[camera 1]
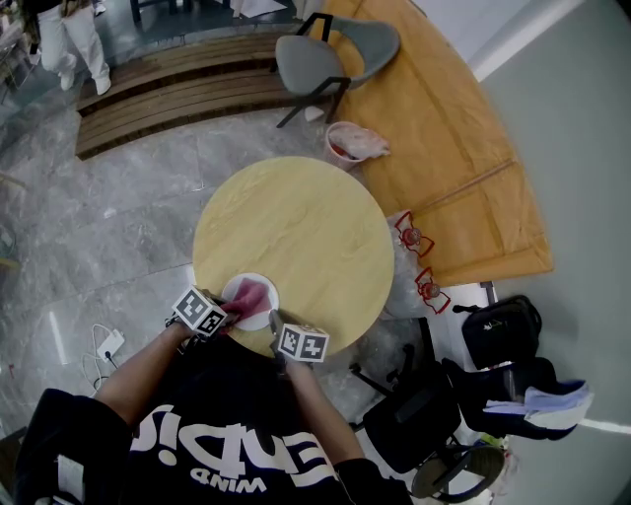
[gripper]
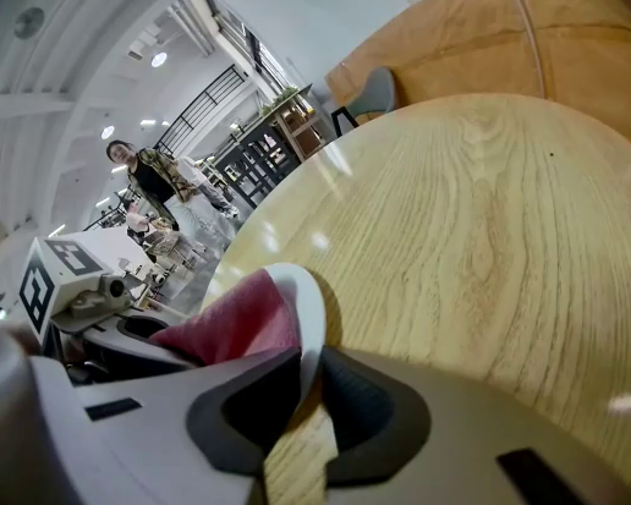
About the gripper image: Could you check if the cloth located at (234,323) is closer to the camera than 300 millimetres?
yes
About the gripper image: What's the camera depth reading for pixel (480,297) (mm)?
about 75 millimetres
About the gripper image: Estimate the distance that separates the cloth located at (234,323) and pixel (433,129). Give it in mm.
about 318 millimetres
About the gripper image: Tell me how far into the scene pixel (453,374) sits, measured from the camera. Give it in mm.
about 63 millimetres
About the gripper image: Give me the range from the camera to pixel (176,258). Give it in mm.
about 2563 millimetres
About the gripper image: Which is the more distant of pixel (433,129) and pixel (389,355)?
pixel (433,129)
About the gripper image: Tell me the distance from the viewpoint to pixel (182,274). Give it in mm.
about 2673 millimetres
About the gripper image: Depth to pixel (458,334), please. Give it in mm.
about 72 millimetres
